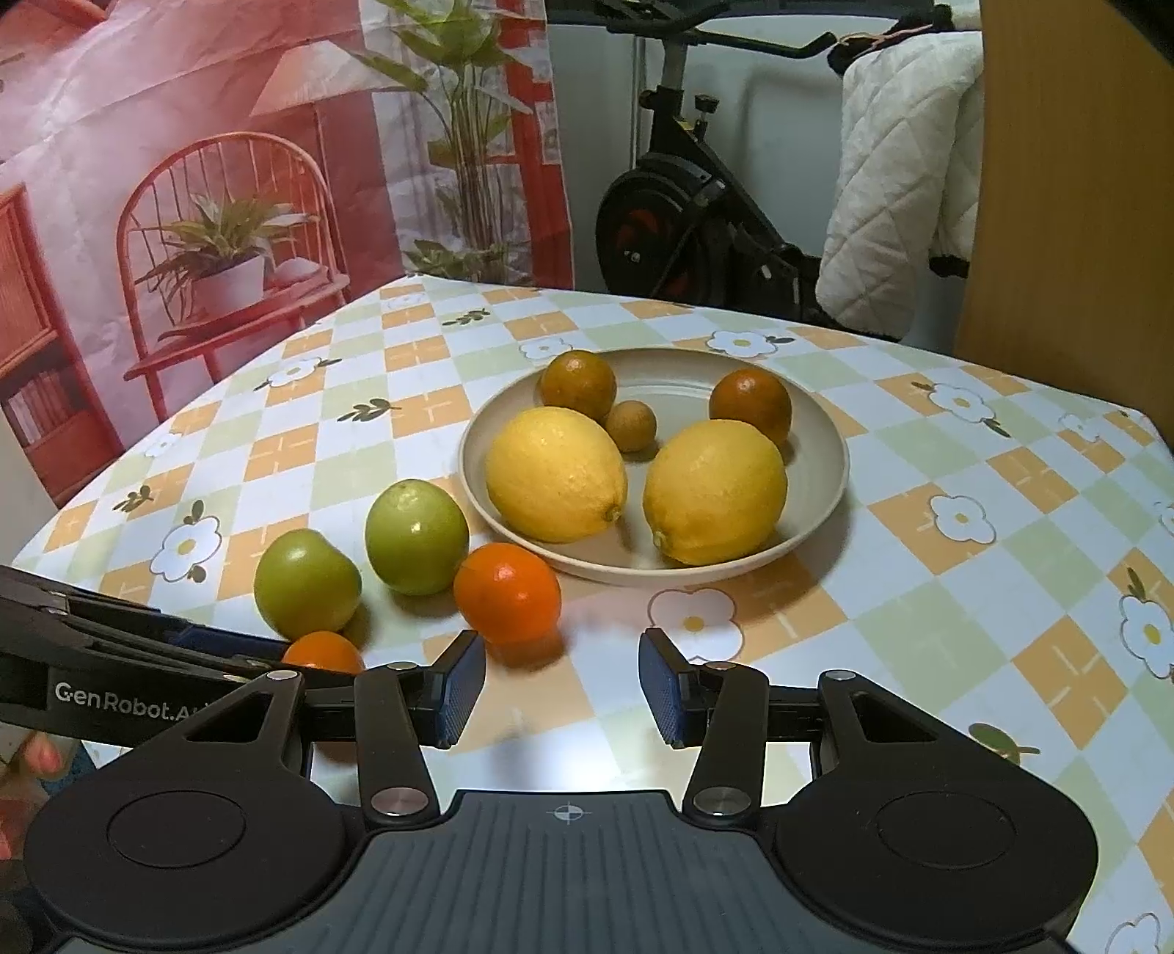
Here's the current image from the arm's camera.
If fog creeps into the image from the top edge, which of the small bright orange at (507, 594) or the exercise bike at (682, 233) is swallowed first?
The exercise bike.
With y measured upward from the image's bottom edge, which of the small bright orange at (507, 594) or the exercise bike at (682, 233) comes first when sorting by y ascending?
The small bright orange.
